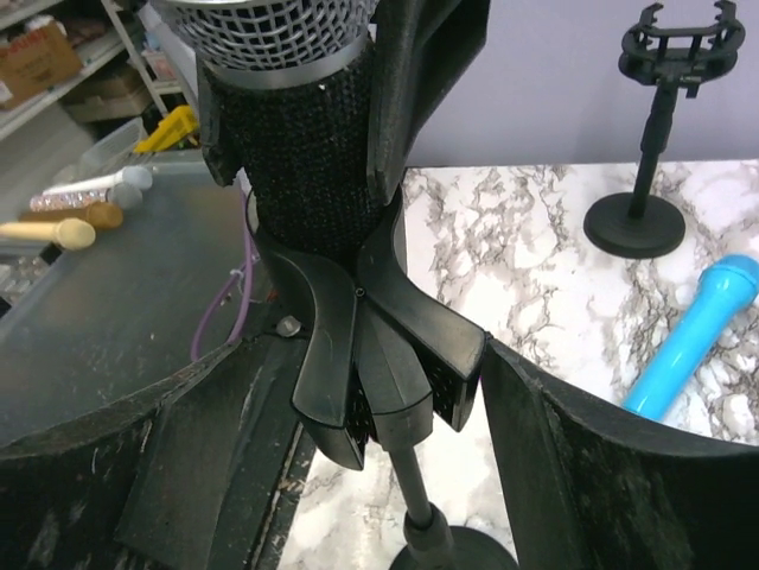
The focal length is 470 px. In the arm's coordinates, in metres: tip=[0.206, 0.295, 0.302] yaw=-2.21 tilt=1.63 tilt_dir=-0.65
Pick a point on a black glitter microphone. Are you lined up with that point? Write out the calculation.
Black glitter microphone: at (286, 68)
Spot straight below the gripper: (363, 349)
Offset right in the picture ~ -0.001 m
Offset up in the picture ~ 0.010 m
Picture right, in the arm's axes = (cos(yaw), sin(yaw)) = (cos(-2.21), sin(-2.21)) = (-0.597, -0.803)
Picture up, in the arm's axes = (-sin(yaw), cos(yaw)) = (0.803, -0.597)
Move = offset right * picture right + offset up * picture up = -0.001 * (-0.597, -0.803) + 0.010 * (0.803, -0.597) = (0.009, -0.005) m
Target = tip + move = (0.206, 0.295) + (0.009, -0.005) = (0.215, 0.290) m
Distance to move = sqrt(0.009**2 + (-0.005)**2) = 0.010 m
Lined up (within 0.02 m)? 0.010 < 0.02, so yes
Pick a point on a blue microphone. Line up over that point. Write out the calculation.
Blue microphone: at (728, 285)
Spot straight below the gripper: (363, 349)
Offset right in the picture ~ 0.300 m
Offset up in the picture ~ 0.208 m
Picture right, in the arm's axes = (cos(yaw), sin(yaw)) = (cos(-2.21), sin(-2.21)) = (-0.597, -0.803)
Picture up, in the arm's axes = (-sin(yaw), cos(yaw)) = (0.803, -0.597)
Move = offset right * picture right + offset up * picture up = 0.300 * (-0.597, -0.803) + 0.208 * (0.803, -0.597) = (-0.012, -0.365) m
Target = tip + move = (0.206, 0.295) + (-0.012, -0.365) = (0.194, -0.070) m
Distance to move = sqrt((-0.012)**2 + (-0.365)**2) = 0.365 m
Already lined up (within 0.02 m)? 0.365 >= 0.02, so no
